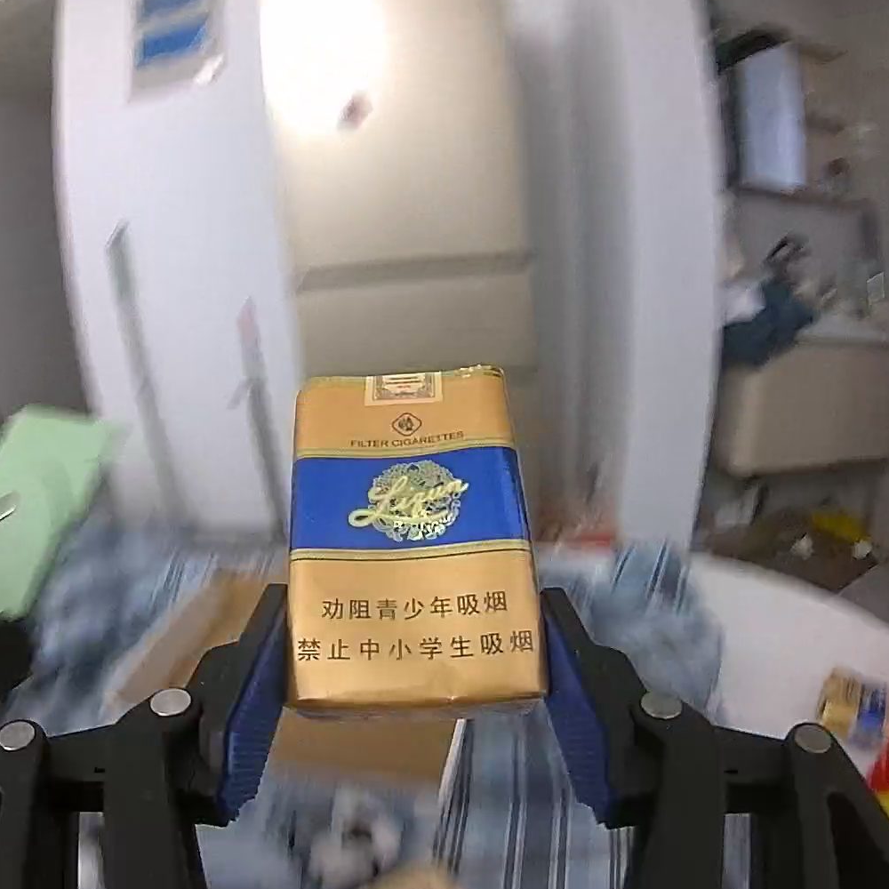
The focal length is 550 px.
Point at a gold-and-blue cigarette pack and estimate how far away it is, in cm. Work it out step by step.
Pixel: (412, 540)
Edges: (289, 549), (530, 538)
Span in pixels = √((530 - 289)² + (549 - 538)²) = 241 px
Real span ≈ 5.0 cm
Distance from the camera = focal length × real span / span in pixels = 550 × 5.0 / 241 = 11.4 cm
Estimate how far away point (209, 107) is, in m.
1.364
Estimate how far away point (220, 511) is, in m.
1.916
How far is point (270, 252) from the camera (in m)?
1.551
